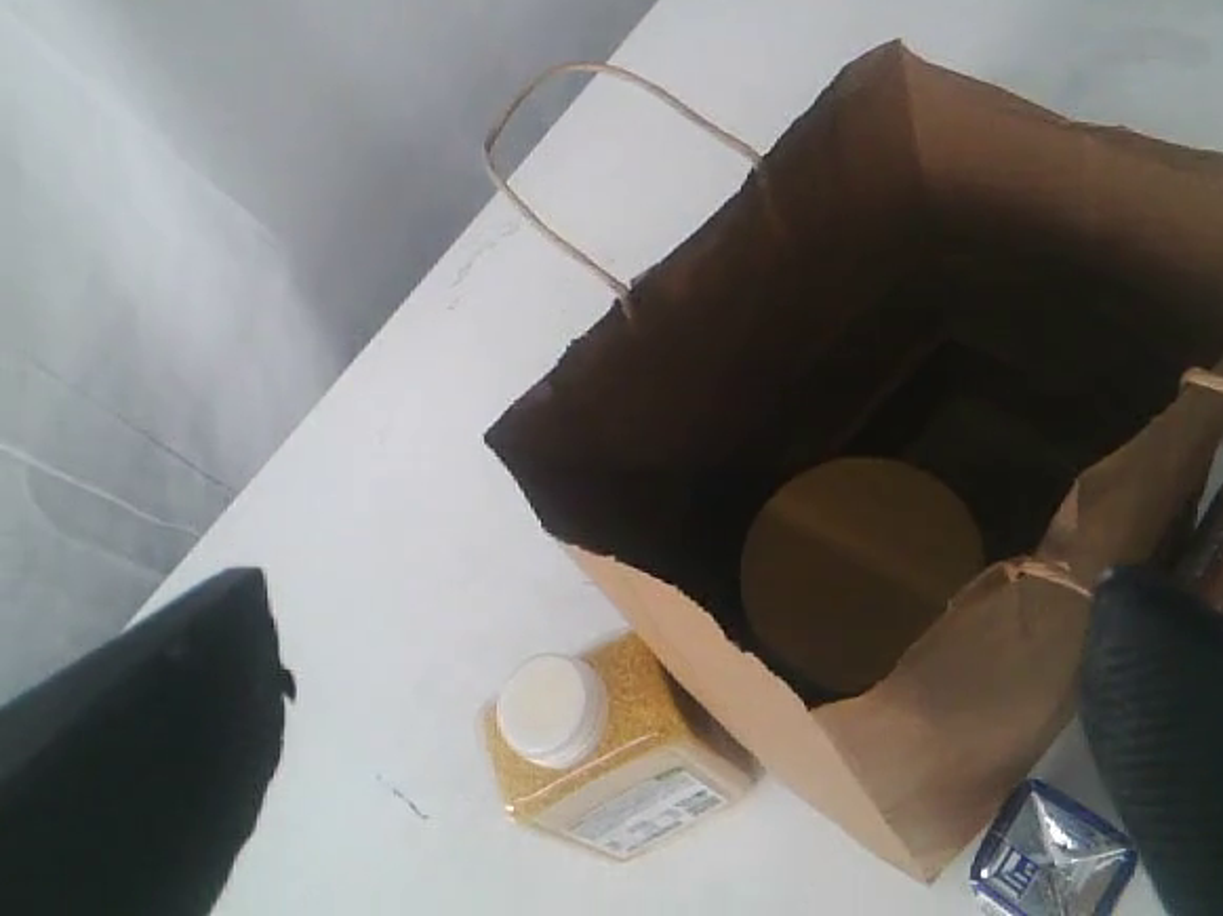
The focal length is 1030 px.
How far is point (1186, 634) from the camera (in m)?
0.098
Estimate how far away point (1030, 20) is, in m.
0.711
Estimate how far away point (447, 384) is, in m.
0.731
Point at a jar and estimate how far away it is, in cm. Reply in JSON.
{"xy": [866, 575], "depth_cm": 39.0}
